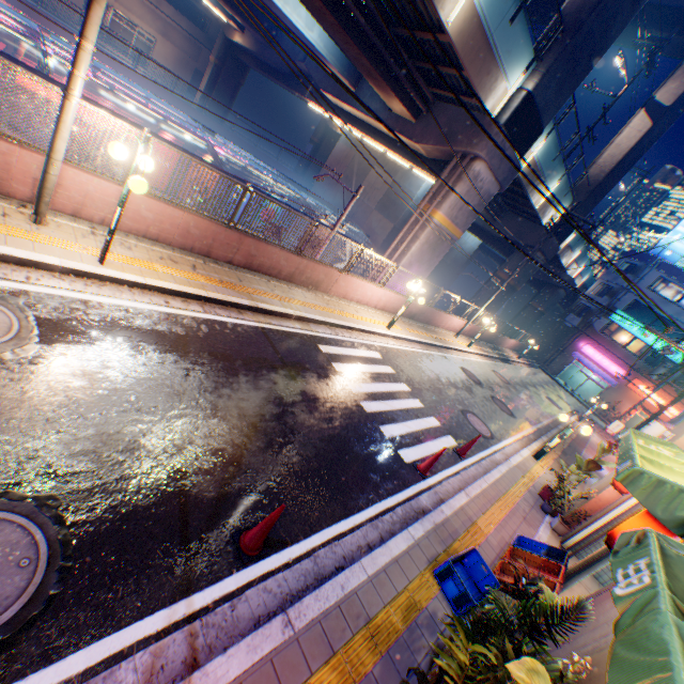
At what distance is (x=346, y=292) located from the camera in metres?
14.0

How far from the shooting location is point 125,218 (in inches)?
305

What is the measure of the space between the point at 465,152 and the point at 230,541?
17.4 m

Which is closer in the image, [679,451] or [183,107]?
[679,451]

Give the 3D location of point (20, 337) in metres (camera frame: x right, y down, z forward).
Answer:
(-4.37, -0.07, 4.66)

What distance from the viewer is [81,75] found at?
539cm

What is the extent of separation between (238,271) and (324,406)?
5052 millimetres

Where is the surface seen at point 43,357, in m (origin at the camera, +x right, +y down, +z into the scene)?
(-4.03, 0.21, 4.62)

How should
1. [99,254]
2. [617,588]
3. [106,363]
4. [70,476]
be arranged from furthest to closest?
1. [99,254]
2. [106,363]
3. [70,476]
4. [617,588]

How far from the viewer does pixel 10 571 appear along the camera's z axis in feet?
9.59

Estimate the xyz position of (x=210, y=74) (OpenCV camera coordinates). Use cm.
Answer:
(-1286, -2608, 3331)

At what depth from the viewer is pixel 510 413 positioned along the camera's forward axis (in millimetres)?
16719

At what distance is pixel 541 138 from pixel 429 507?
19896mm

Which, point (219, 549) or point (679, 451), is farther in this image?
point (679, 451)

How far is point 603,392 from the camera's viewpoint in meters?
37.6

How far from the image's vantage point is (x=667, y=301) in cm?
3481

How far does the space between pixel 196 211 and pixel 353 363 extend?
587 centimetres

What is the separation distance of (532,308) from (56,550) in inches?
1699

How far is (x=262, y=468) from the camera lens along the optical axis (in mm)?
5324

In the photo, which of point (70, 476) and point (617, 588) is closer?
point (617, 588)

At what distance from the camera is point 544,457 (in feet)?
44.6

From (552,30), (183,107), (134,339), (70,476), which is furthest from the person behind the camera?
(183,107)

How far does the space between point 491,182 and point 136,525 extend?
62.9 feet
